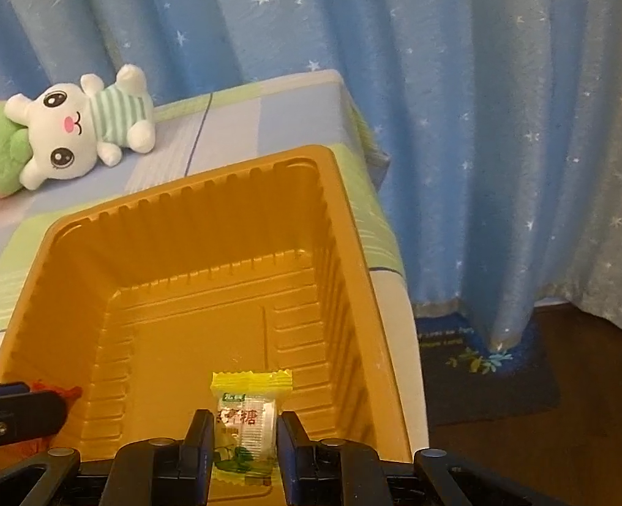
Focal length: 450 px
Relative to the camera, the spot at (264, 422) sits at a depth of 5.2 inches.
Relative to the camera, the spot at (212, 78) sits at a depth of 28.3 inches.
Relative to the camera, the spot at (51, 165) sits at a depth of 19.2 inches.
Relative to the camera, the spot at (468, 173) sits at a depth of 33.8 inches.
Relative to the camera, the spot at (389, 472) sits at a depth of 3.4 inches.
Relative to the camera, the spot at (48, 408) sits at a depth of 6.1 inches.
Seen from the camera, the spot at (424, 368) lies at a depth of 43.2 inches.
